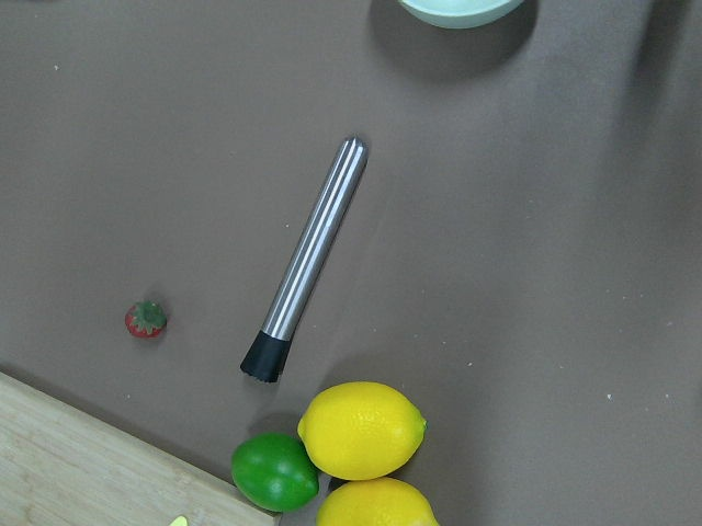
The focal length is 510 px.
If paper is unrolled rightward across the image from beyond both, which of the lemon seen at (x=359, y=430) or the strawberry seen at (x=145, y=318) vanishes under it second?
the lemon
After rotating the frame by 180°, which direction from the strawberry seen at (x=145, y=318), left or right, would you look to find the lemon?
left
With scissors working up from the picture's bottom, which of the lemon or the strawberry seen at (x=145, y=318) do they reach first?
the lemon
To photograph it on a seamless paper sweep, which of the lemon or the strawberry seen at (x=145, y=318) would need the longer sheet?
the lemon
